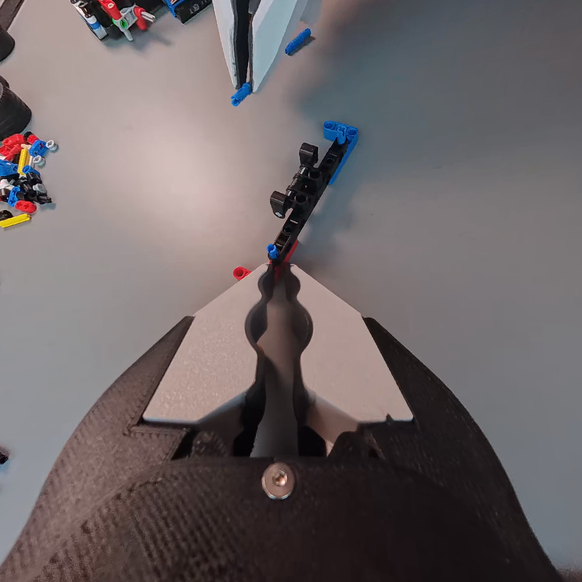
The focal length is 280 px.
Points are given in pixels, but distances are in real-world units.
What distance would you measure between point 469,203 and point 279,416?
15.6 centimetres

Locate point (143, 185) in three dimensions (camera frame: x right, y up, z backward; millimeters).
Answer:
(-108, 76, -196)

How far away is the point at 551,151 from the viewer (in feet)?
0.530

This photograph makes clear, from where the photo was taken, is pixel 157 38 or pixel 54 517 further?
pixel 157 38

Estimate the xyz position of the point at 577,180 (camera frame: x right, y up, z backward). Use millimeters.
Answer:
(153, 59, -154)

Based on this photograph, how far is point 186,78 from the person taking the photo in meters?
0.223

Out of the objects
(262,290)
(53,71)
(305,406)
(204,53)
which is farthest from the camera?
(53,71)

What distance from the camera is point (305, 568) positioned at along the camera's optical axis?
0.132 ft

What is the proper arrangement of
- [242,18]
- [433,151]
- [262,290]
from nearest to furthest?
[262,290], [242,18], [433,151]

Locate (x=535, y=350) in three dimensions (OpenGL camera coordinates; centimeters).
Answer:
(11.4, -2.8, -13.3)

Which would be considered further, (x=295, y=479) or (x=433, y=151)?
(x=433, y=151)

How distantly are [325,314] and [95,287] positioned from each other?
16.1 cm

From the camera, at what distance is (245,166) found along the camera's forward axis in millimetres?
188

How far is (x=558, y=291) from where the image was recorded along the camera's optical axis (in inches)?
5.50

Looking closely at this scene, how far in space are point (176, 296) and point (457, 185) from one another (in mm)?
179

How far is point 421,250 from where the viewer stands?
0.509 feet

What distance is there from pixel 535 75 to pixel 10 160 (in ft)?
1.249

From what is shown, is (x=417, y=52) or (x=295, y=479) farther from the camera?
(x=417, y=52)

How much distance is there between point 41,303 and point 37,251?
43mm

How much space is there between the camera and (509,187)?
0.159 metres

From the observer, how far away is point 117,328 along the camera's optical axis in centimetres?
16.5

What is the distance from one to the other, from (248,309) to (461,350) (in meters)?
0.108

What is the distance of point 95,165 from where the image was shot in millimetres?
208
